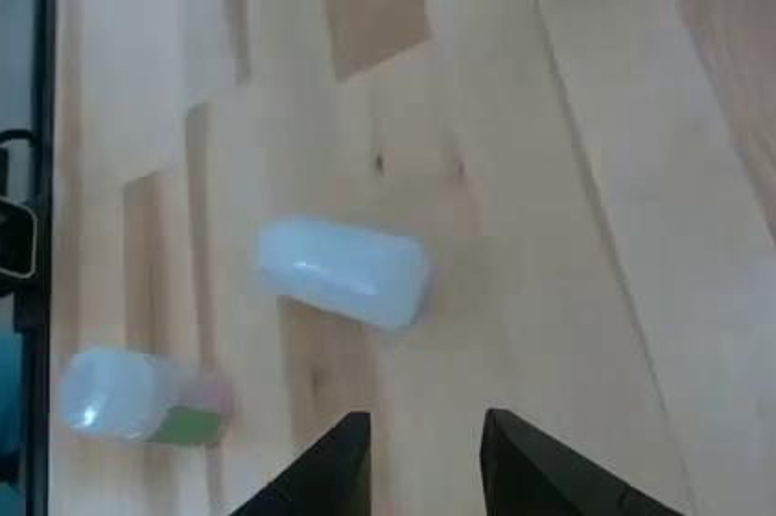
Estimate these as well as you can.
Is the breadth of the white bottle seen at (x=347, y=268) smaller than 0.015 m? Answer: no
